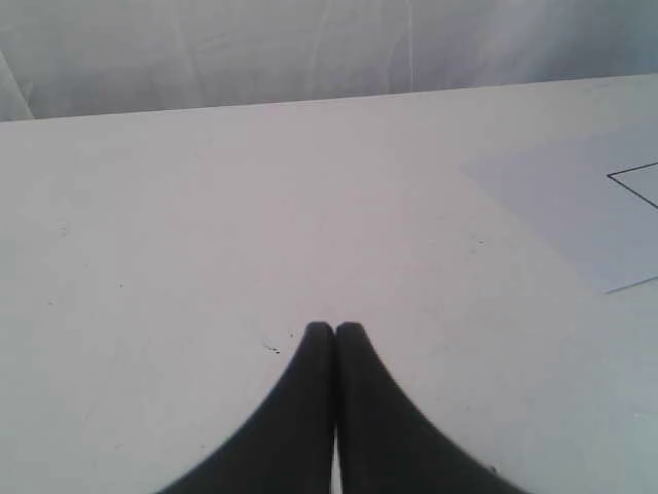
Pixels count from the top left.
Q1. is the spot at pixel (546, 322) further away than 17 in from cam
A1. No

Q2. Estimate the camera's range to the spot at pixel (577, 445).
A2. Roughly 25.7 cm

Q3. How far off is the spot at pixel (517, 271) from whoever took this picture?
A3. Roughly 36.6 cm

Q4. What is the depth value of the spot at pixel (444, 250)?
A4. Roughly 39.2 cm

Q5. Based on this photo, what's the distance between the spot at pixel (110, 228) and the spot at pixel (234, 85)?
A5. Roughly 37.8 cm

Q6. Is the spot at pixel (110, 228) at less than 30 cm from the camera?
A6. No

